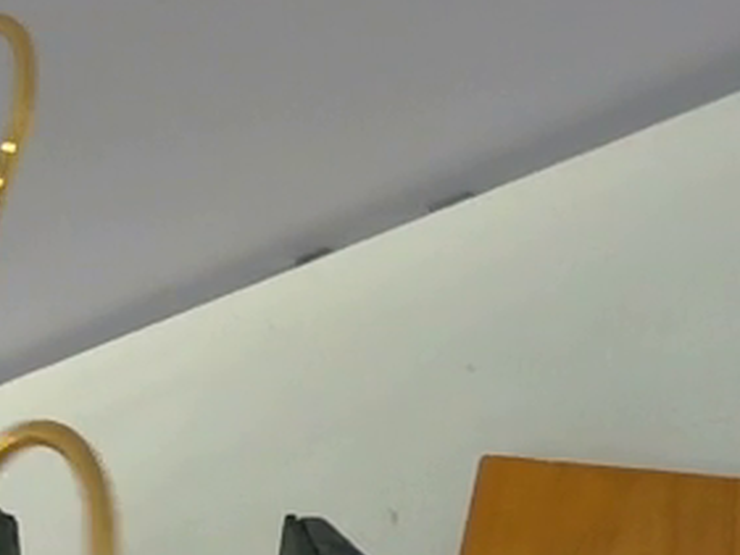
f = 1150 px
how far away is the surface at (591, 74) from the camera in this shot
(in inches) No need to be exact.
About 21 inches.
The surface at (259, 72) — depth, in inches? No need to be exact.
Approximately 21 inches.
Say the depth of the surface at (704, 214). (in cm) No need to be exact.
Approximately 51 centimetres.
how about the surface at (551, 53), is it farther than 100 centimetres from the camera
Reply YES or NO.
NO
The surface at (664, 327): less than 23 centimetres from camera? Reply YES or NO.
NO
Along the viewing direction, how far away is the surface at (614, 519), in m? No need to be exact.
I'd say 0.45 metres.
